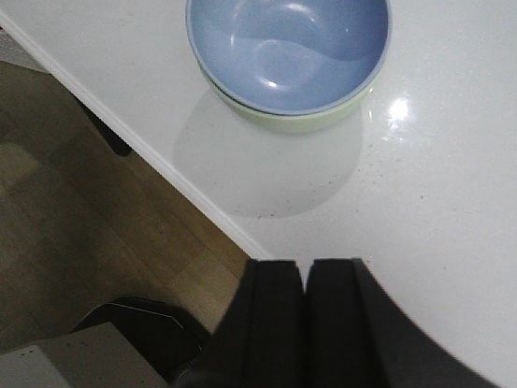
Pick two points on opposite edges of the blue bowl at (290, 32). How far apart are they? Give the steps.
True size: about 13.1 cm
Opposite edges: (189, 35), (388, 35)
Size in the image = 388 - 189 = 199 px
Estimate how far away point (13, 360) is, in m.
0.60
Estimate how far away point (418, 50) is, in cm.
38.3
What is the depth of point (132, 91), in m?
0.38
